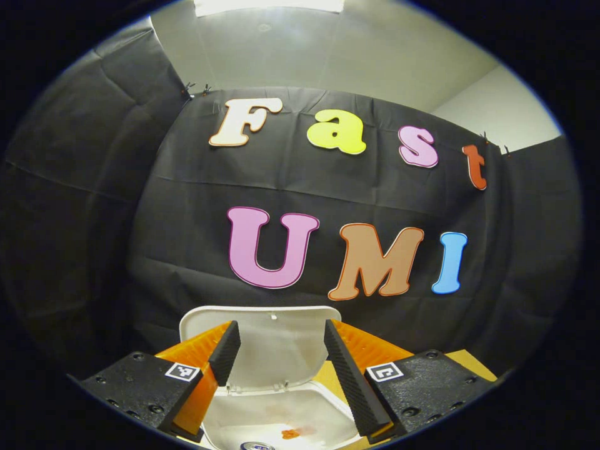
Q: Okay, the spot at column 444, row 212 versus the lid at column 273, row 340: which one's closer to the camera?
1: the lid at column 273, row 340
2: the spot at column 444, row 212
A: 1
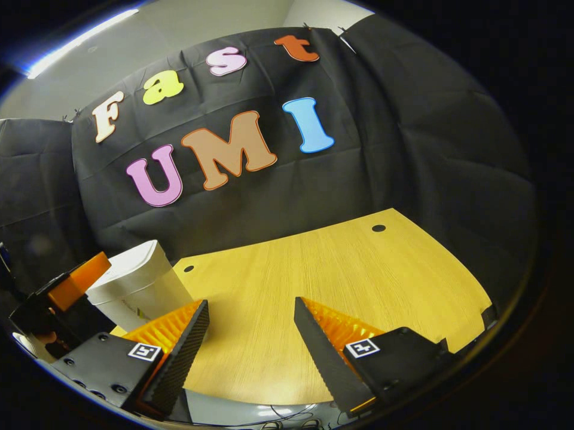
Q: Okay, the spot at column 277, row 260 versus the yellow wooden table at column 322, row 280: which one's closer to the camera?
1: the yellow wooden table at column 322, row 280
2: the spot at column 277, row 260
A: 1
